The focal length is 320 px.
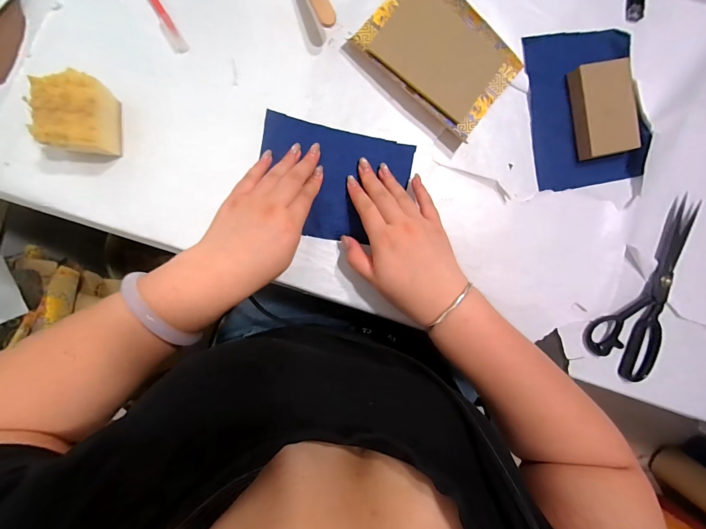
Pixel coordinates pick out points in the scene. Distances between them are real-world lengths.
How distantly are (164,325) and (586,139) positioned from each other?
498 mm

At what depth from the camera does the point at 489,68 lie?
37.2 centimetres

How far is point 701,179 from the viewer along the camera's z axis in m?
0.408

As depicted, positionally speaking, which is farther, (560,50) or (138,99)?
(560,50)

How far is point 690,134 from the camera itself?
0.407 m

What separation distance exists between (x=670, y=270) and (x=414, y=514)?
17.95 inches

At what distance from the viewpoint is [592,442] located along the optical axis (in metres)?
0.296

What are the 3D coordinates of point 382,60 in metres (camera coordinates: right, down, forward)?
(0.034, -0.236, 0.364)

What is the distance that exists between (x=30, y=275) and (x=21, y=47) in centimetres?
46.9

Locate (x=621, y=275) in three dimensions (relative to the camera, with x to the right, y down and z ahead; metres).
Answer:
(0.346, 0.015, 0.406)

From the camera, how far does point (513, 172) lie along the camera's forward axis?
38.9 cm

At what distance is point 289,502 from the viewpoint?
168 millimetres

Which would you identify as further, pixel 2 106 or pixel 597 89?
pixel 597 89

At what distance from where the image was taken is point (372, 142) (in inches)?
14.55

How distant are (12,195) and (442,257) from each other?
45.9 centimetres

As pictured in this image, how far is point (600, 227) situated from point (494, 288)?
15.5 centimetres

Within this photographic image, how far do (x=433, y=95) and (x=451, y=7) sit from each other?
9.7cm

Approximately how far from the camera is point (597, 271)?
405 millimetres

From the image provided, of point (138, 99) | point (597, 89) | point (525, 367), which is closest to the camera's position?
point (525, 367)

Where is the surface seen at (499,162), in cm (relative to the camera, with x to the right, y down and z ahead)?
(18.0, -12.5, 38.7)

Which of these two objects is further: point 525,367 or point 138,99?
point 138,99

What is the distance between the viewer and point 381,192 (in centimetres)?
34.2

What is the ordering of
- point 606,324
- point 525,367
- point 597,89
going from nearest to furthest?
1. point 525,367
2. point 597,89
3. point 606,324
